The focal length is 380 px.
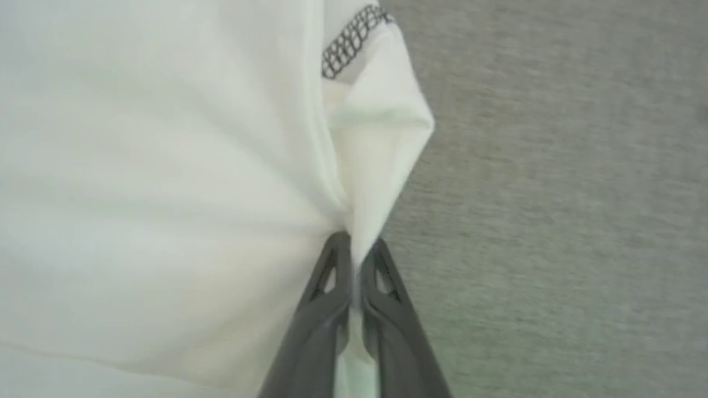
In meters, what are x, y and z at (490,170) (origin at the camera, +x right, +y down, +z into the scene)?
(0.038, -0.008, 0.107)

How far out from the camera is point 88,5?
9.6cm

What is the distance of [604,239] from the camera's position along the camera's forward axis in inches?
4.24

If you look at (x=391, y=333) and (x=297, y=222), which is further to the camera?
(x=297, y=222)

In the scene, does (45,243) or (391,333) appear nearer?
(391,333)

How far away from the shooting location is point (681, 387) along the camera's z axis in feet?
0.36

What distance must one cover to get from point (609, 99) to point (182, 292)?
0.429 feet

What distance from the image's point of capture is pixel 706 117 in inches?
4.21

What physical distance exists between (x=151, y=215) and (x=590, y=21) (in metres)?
0.13

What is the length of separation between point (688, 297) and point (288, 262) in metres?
0.12

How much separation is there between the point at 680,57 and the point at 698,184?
3.6cm

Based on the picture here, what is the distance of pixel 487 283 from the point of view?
106 millimetres

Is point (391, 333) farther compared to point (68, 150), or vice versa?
point (68, 150)

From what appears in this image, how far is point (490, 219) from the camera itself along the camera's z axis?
0.351ft

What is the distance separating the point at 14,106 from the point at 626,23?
0.17 meters

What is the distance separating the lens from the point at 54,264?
10.1 cm

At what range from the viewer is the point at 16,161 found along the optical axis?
0.10m

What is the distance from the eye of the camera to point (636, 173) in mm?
107

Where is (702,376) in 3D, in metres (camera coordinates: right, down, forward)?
(0.104, 0.053, 0.110)

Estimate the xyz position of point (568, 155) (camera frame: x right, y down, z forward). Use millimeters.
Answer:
(60, -12, 107)

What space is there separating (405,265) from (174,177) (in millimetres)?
68
